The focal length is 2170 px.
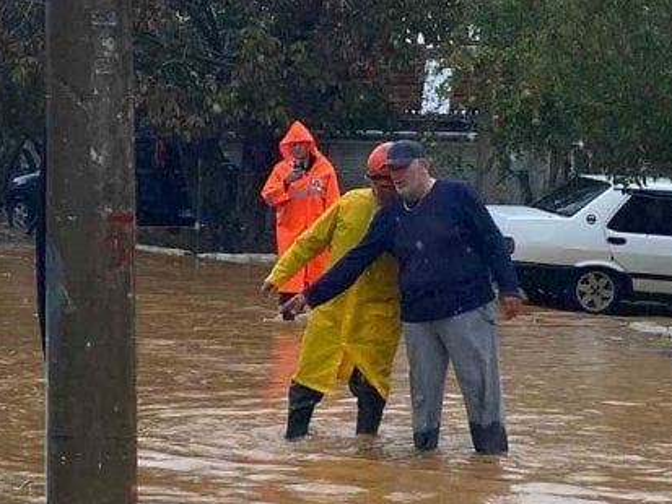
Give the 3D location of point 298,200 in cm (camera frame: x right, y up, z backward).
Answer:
(-32, 44, -1861)

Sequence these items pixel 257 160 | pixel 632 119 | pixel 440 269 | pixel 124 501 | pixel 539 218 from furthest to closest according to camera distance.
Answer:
pixel 257 160, pixel 539 218, pixel 632 119, pixel 440 269, pixel 124 501

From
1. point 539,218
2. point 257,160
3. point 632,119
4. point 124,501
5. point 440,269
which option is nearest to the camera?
point 124,501

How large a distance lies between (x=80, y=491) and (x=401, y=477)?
1987mm

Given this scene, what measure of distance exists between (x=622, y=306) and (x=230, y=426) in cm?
1057

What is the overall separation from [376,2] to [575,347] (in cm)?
1079

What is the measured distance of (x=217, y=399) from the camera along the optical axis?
13369 mm

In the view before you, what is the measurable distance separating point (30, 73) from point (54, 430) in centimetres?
2045

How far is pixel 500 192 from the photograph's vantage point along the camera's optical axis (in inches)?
1221

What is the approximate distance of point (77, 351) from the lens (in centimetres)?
843

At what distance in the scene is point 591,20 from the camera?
18.3m

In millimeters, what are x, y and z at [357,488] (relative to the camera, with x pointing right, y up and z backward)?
(95, -1069, -9759)

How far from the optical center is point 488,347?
10.5 metres

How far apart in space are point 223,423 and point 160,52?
53.8 ft

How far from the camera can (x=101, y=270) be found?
840cm

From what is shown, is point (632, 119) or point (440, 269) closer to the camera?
point (440, 269)

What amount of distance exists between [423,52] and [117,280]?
1991cm

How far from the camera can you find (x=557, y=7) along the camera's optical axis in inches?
811

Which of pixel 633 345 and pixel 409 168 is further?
pixel 633 345

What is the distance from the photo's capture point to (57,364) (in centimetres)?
848

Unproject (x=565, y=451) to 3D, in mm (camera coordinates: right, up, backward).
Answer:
(1196, -1039, -11233)

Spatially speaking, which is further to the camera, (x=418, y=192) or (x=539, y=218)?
(x=539, y=218)

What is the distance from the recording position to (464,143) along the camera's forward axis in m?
31.2
